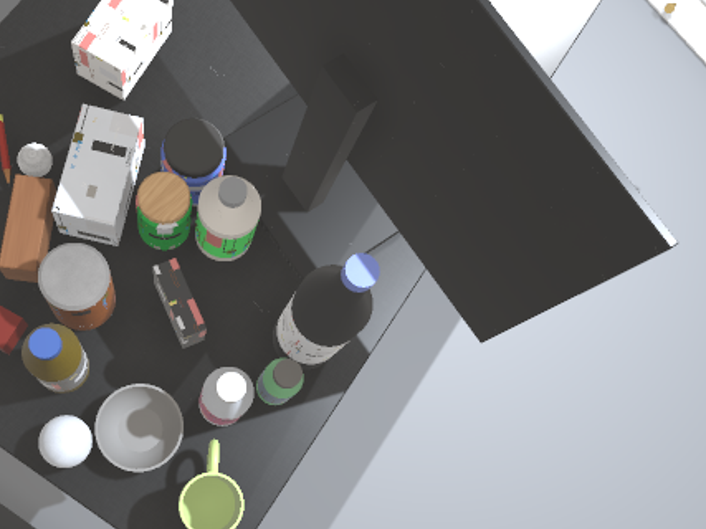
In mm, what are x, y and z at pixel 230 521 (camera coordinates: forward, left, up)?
(882, 135, -283)

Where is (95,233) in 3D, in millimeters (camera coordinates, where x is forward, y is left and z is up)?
(926, 299, 36)

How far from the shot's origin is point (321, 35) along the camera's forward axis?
79.4 cm

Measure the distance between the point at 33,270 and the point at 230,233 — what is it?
22.2cm

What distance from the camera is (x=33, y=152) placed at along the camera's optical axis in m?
0.93

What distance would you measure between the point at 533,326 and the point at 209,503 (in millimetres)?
1328

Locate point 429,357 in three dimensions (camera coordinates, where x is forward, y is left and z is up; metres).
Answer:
(1.991, -0.180, -0.226)

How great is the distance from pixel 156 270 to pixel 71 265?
0.10m

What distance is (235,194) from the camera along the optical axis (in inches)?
33.61

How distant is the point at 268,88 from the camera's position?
1.06 meters

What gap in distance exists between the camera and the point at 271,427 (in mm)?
939

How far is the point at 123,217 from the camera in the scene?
944 mm

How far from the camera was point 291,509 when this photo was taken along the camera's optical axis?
1818 millimetres

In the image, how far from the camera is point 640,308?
215.3 centimetres

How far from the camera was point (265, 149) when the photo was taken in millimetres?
1023

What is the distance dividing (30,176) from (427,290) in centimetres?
124.6
